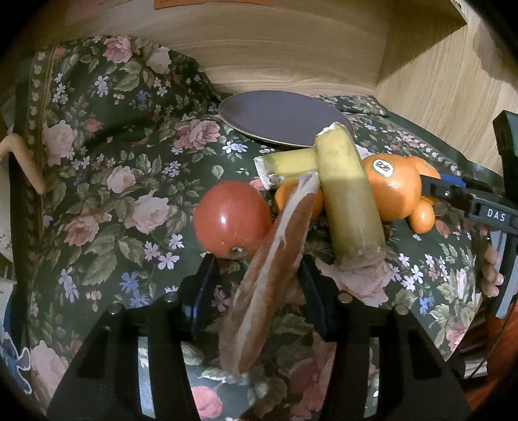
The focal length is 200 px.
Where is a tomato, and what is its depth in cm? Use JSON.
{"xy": [231, 219], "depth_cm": 10.5}
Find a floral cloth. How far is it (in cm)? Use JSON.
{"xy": [113, 201], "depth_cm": 15.1}
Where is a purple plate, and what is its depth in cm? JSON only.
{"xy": [282, 118], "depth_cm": 26.4}
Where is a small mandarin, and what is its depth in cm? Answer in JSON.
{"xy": [422, 219], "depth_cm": 13.4}
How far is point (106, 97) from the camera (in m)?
0.158
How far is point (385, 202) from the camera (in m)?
0.128
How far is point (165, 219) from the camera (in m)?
0.142
